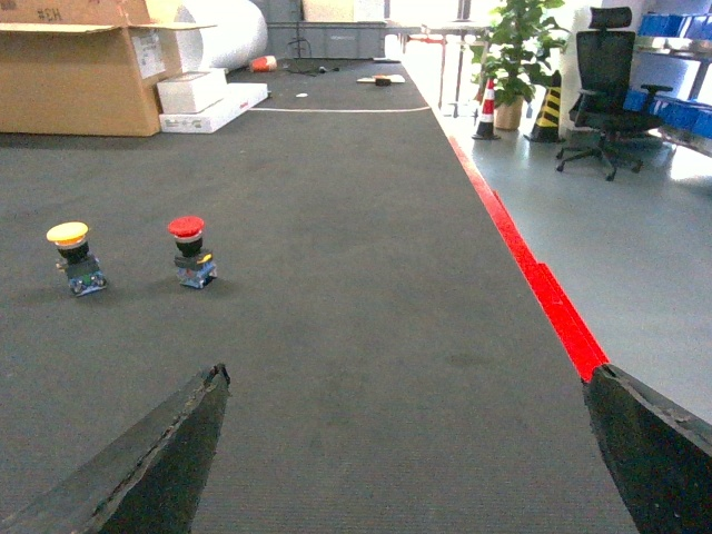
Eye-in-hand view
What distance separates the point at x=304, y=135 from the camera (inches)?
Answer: approximately 45.2 in
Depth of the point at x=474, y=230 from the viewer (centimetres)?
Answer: approximately 68.0 cm
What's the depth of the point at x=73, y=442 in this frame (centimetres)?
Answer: approximately 33.8 cm
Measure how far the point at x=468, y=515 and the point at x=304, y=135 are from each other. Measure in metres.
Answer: approximately 1.025 m
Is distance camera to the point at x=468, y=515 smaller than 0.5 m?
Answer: yes
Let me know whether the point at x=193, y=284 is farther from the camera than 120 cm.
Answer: no
